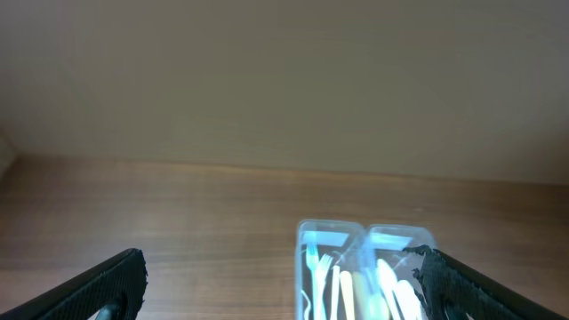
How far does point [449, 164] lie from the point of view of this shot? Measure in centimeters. 75.4 cm
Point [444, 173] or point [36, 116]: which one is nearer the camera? point [36, 116]
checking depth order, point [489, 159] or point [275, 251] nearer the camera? point [275, 251]
